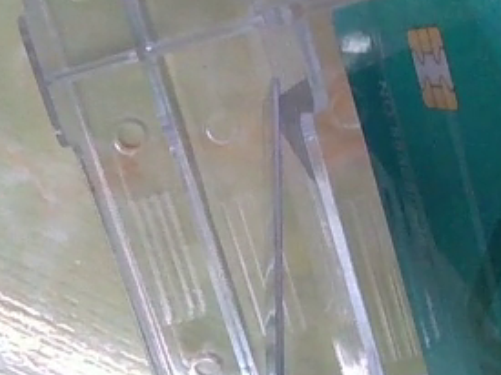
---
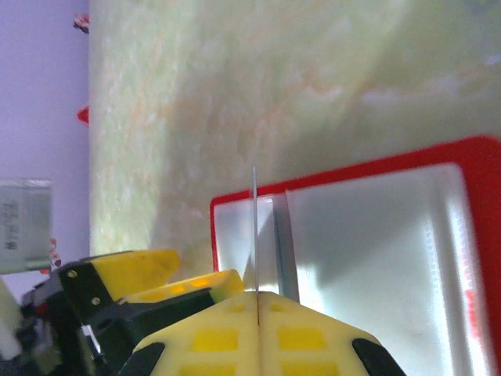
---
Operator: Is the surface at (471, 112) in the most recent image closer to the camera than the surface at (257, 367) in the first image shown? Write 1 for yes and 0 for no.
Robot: 1
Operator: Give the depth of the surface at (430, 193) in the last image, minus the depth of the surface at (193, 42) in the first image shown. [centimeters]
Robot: -6.1 centimeters
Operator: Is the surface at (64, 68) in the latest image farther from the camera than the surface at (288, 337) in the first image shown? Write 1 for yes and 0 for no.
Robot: 1
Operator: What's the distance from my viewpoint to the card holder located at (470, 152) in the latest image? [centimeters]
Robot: ~9.2 centimeters
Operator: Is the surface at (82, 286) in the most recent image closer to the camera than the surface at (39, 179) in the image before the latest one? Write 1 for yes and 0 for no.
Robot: 0
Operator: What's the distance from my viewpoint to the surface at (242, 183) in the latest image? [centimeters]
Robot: ~18.3 centimeters
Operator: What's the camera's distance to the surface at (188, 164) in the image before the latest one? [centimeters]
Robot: ~17.0 centimeters
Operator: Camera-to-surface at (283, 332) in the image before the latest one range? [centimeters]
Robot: ~18.0 centimeters
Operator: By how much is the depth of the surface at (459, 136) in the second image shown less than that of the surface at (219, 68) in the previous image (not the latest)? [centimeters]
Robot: 6.9 centimeters
